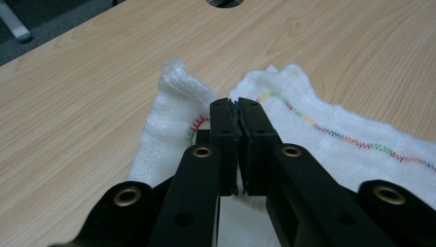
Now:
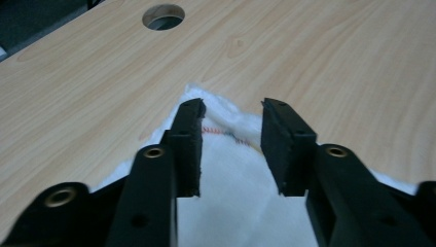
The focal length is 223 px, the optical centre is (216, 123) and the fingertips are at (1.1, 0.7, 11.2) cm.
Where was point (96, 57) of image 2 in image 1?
[166, 26]
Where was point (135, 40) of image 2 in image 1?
[201, 15]
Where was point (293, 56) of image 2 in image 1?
[348, 39]
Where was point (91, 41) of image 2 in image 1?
[159, 13]
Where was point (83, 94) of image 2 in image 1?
[158, 57]
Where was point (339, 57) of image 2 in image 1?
[391, 43]
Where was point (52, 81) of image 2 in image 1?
[128, 45]
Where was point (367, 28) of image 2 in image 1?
[416, 20]
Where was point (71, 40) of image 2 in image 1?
[140, 11]
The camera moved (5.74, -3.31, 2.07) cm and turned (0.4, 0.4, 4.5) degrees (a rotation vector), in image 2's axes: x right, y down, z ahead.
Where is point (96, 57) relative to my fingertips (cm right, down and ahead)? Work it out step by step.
Same point in image 1: (166, 26)
Lens distortion: small
Corrected for the turn = (166, 26) rotated by (-0.4, -0.4, -4.5) degrees = (157, 32)
Disparity in x = 157 - 96 = 61 px
Pixels from centre = 157 - 216 = -59 px
Depth = (focal length * move right - pixels from centre * move ahead) / disparity = (223 * 5.74 - (-59) * 2.07) / 61 = (1280.02 - (-122.13)) / 61 = 1402.15 / 61 = 23.0 cm
Right of the camera ≈ -12.6 cm
Down from the camera ≈ -6.9 cm
Offset = (right, down, depth) - fingertips = (-12.6, -6.9, 23.0) - (1.1, 0.7, 11.2) = (-13.7, -7.6, 11.8) cm
Between the fingers? no
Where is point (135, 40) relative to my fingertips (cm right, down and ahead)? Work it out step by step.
Same point in image 1: (201, 15)
Lens distortion: small
Corrected for the turn = (201, 15) rotated by (-0.4, -0.4, -4.5) degrees = (191, 18)
Disparity in x = 191 - 135 = 56 px
Pixels from centre = 191 - 216 = -25 px
Depth = (focal length * move right - pixels from centre * move ahead) / disparity = (223 * 5.74 - (-25) * 2.07) / 56 = (1280.02 - (-51.75)) / 56 = 1331.77 / 56 = 23.8 cm
Right of the camera ≈ -8.8 cm
Down from the camera ≈ -8.8 cm
Offset = (right, down, depth) - fingertips = (-8.8, -8.8, 23.8) - (1.1, 0.7, 11.2) = (-9.9, -9.5, 12.6) cm
Between the fingers? no
